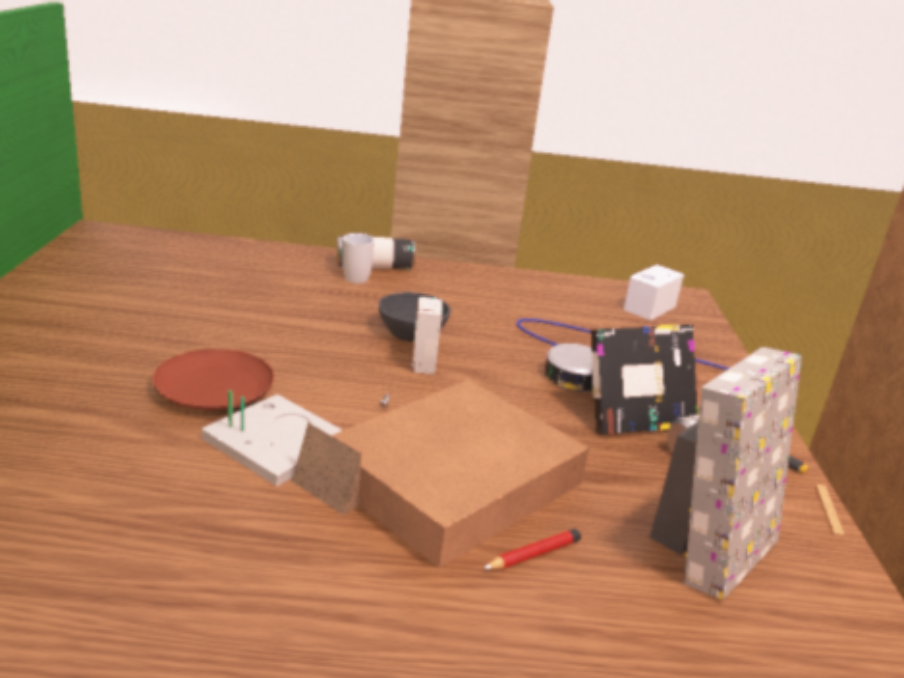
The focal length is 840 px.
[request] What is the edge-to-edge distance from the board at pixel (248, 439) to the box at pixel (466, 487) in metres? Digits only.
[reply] 0.019
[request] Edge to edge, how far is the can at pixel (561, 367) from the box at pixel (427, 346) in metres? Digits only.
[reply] 0.154
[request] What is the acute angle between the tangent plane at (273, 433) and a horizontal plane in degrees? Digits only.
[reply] 5
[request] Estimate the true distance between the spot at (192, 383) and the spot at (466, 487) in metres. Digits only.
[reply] 0.414
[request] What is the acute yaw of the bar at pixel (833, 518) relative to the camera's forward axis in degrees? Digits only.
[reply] 7
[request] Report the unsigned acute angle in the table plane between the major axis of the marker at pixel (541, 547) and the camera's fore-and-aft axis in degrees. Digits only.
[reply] 54
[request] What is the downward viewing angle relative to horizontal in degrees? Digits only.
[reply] 26
